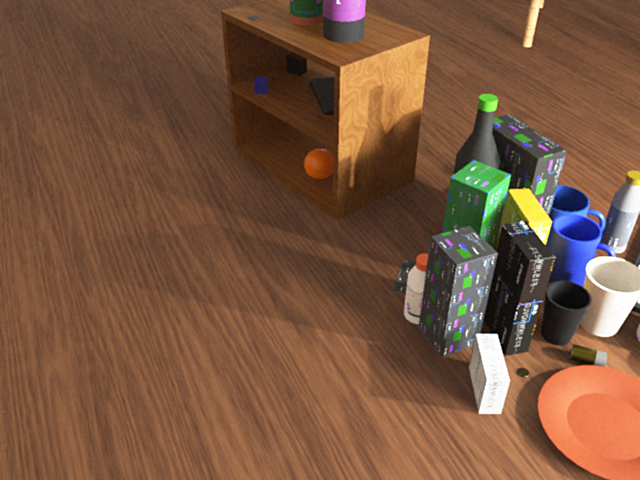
Need to know if the mug at [573, 250] is further from the camera than the box at [488, 374]. Return a boolean.

true

How far back from the lens is the spot at pixel [526, 109]?

The spot at pixel [526, 109] sits about 1698mm away.

please estimate depth for the spot at pixel [20, 310]

About 1113mm from the camera.

Could you estimate how far the bottle at [622, 214] is from the camera?

Roughly 1184mm from the viewpoint.

What is the direct line distance between the mug at [573, 250] and the box at [488, 374]?

~324mm

